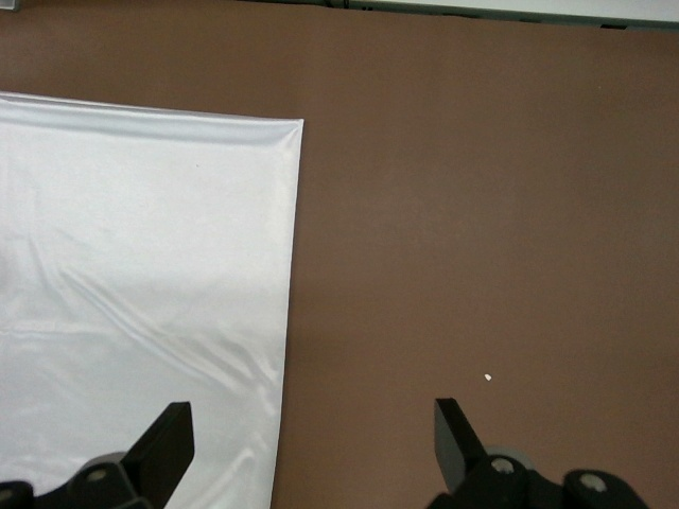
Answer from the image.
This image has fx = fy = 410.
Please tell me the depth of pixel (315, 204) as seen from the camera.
About 0.526 m from the camera.

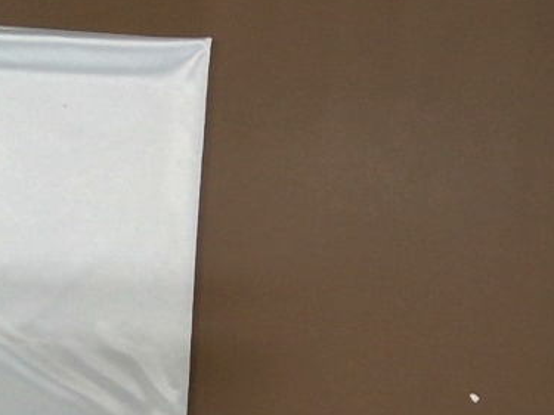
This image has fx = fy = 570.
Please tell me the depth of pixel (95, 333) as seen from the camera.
About 0.515 m from the camera.

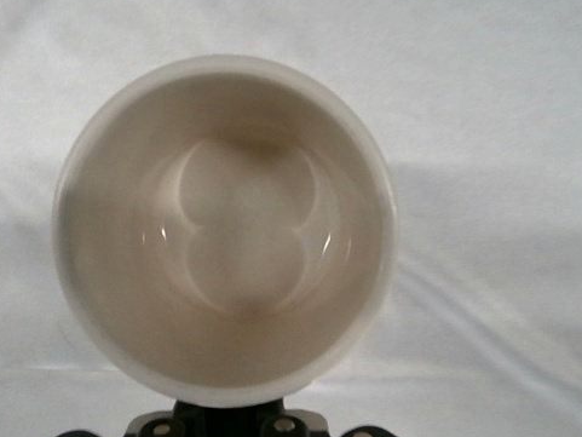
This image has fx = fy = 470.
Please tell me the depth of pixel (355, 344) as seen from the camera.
About 0.181 m from the camera.

